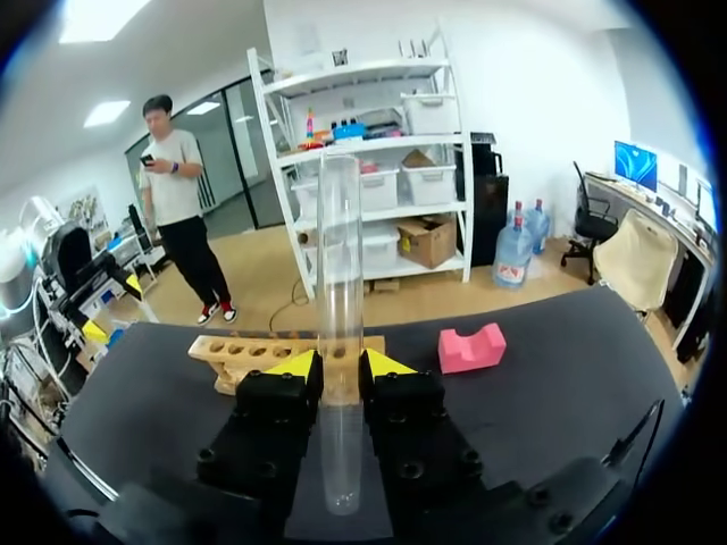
Point x=524, y=254 — depth? Report lengths in m.
=> 1.2 m
Point x=492, y=229 — depth? Report lengths in m.
=> 1.5 m
Point x=369, y=207 — depth? Report lengths in m.
=> 1.4 m
